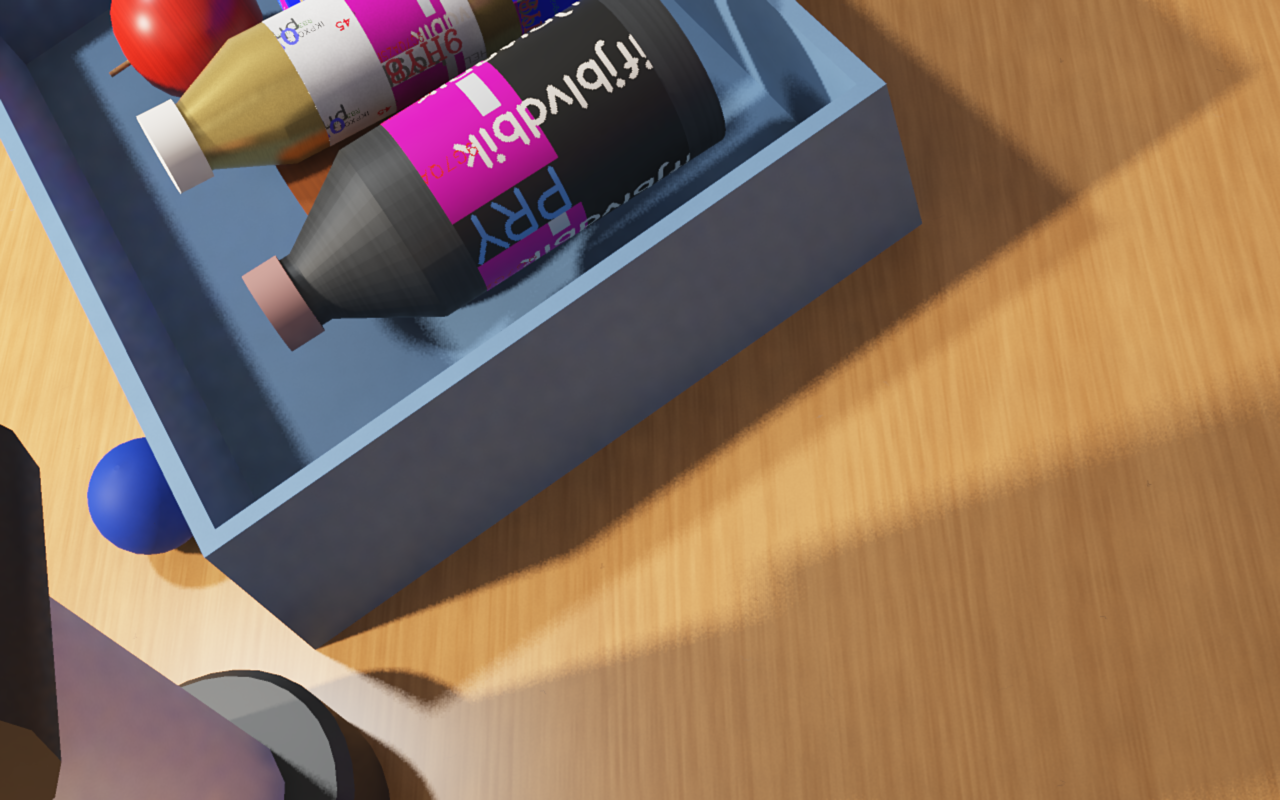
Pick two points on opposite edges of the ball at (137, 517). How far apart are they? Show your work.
Real size: about 3.9 cm
Edge pixels: (107, 454), (155, 553)
Apparent size = sqrt((155 - 107)^2 + (553 - 454)^2) = 110 px
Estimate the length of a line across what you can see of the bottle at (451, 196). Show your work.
Real size: about 16.4 cm
Edge pixels: (265, 314), (690, 45)
Apparent size = sqrt((690 - 265)^2 + (314 - 45)^2) = 503 px
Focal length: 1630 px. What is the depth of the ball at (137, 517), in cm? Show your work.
Depth = focal length * real size / apparent size = 1630 * 3.9 / 110 = 57.8 cm
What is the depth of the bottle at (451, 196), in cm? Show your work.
Depth = focal length * real size / apparent size = 1630 * 16.4 / 503 = 53.1 cm
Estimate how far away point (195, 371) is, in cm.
64.4
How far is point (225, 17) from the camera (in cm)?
68.1
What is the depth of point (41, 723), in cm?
36.3
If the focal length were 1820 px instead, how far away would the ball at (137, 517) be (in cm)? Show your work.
Depth = focal length * real size / apparent size = 1820 * 3.9 / 110 = 64.5 cm
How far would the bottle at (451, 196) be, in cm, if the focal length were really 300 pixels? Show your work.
Depth = focal length * real size / apparent size = 300 * 16.4 / 503 = 9.8 cm
